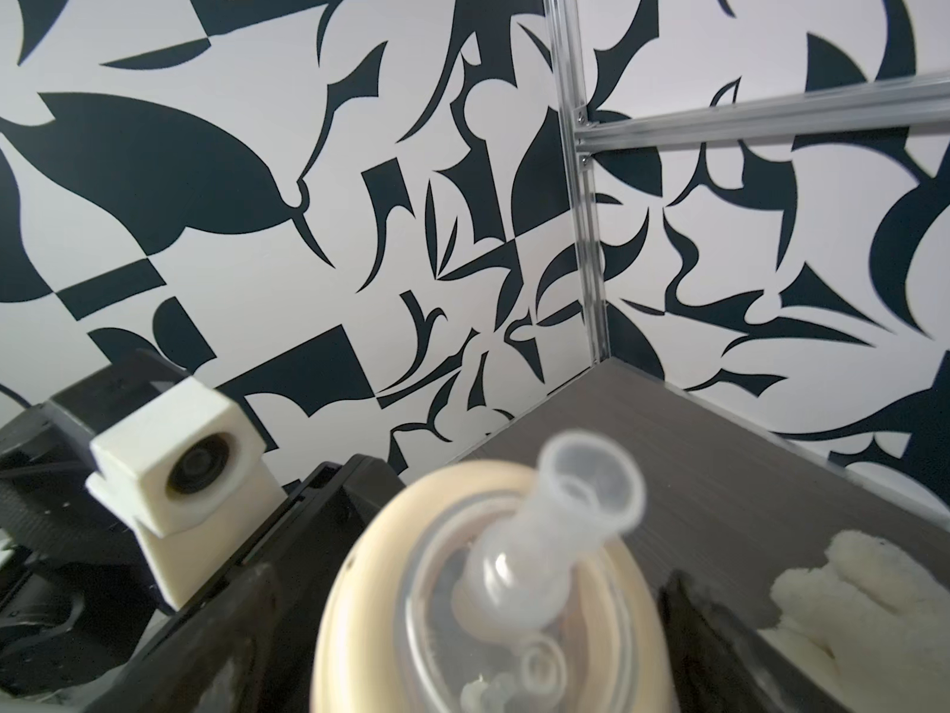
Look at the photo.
Gripper needs to go left or right to reach the cream nipple collar at (x=355, y=611)? -> left
so is the cream plush dog at (x=867, y=593) left of the tool tip or what
Answer yes or no. -> no
fingertips to the cream plush dog at (x=867, y=593), forward component along the gripper's axis only? (in centimetres) -> 14.7 centimeters
